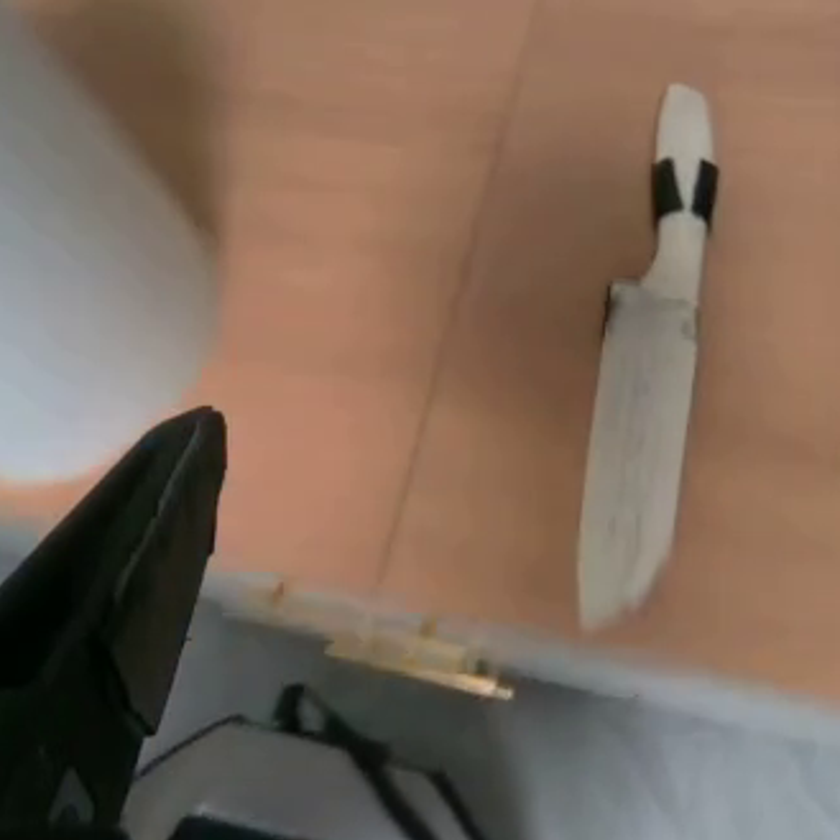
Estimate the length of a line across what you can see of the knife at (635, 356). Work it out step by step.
Real size ~ 4.1 cm
Endpoints: (600, 352), (696, 365)
Size in pixels = sqrt((696 - 600)**2 + (365 - 352)**2) = 97 px
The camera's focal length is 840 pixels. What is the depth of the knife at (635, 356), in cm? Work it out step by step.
Depth = focal length * real size / size in pixels = 840 * 4.1 / 97 = 35.5 cm
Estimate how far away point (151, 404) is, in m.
0.383
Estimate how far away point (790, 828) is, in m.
1.017
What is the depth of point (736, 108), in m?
0.398
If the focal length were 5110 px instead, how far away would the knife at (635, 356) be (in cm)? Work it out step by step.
Depth = focal length * real size / size in pixels = 5110 * 4.1 / 97 = 216.0 cm
